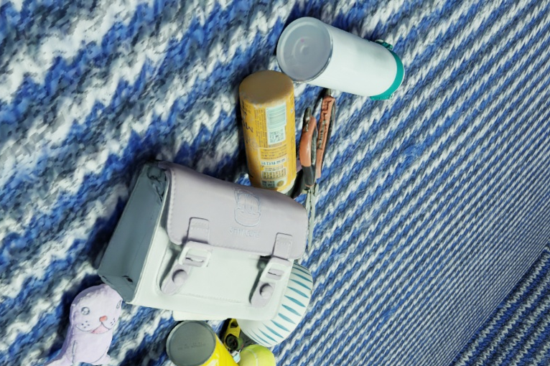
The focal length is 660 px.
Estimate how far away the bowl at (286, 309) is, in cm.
84.2
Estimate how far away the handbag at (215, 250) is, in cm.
70.2
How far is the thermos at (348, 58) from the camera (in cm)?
77.8
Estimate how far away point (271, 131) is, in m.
0.712
